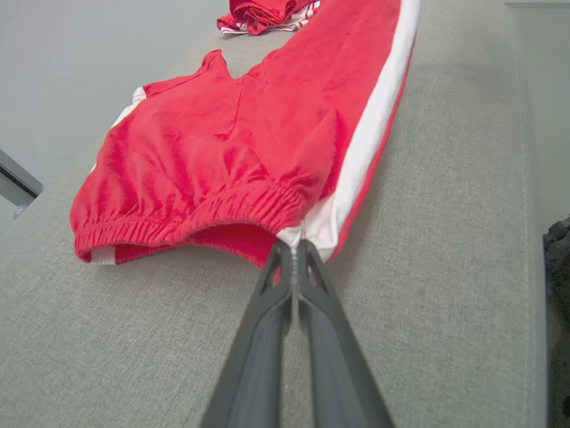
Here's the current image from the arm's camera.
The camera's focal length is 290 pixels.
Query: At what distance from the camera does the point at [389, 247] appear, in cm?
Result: 18.9 centimeters
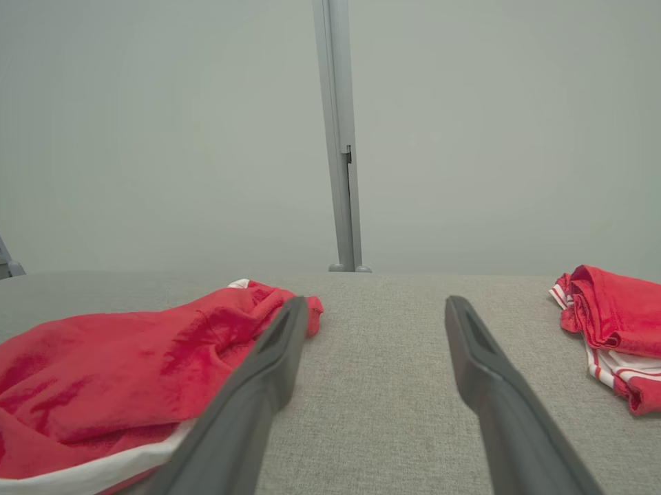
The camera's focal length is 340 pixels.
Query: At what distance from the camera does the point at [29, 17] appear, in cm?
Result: 77.4 centimeters
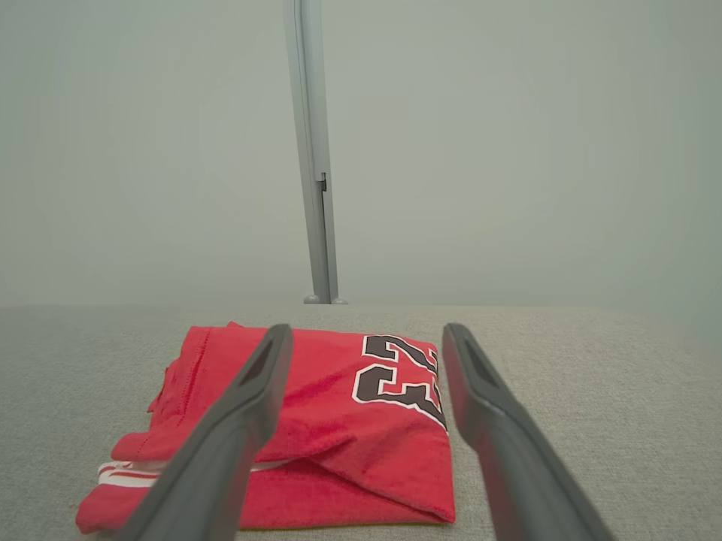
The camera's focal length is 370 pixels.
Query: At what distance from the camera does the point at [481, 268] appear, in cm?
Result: 76.0 centimeters
